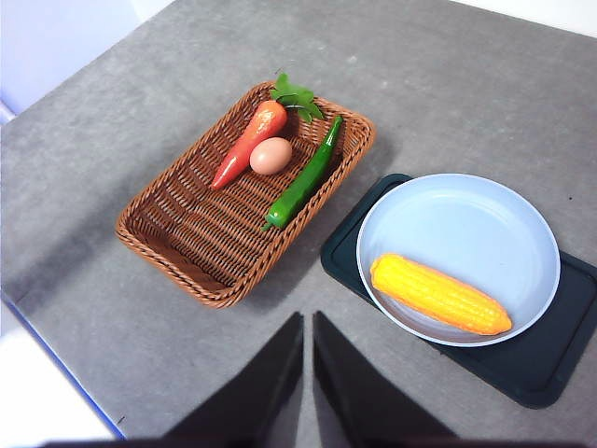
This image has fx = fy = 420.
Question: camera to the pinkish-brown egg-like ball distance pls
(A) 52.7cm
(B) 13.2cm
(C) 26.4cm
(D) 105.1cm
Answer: A

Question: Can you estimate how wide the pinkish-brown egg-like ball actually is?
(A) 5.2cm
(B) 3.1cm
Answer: A

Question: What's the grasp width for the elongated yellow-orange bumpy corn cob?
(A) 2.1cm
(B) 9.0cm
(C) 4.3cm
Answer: C

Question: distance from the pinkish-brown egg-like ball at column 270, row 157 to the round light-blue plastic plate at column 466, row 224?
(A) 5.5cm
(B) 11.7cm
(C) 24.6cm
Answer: C

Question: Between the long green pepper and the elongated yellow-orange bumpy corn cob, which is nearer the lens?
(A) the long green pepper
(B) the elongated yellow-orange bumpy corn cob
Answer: B

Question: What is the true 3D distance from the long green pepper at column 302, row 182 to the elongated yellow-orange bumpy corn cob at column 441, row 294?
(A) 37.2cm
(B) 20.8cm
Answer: B

